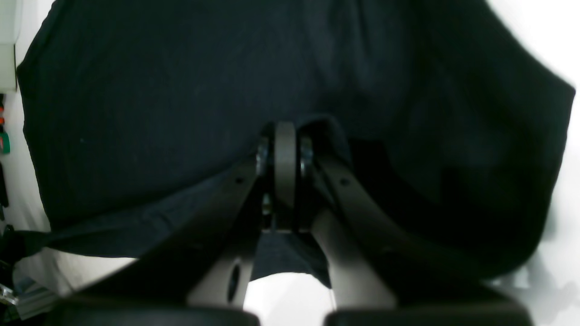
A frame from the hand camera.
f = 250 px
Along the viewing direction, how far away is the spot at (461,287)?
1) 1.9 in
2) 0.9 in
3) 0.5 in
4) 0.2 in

1) 1.9 in

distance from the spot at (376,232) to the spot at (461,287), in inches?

0.8 in

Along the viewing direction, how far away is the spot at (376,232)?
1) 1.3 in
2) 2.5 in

2) 2.5 in

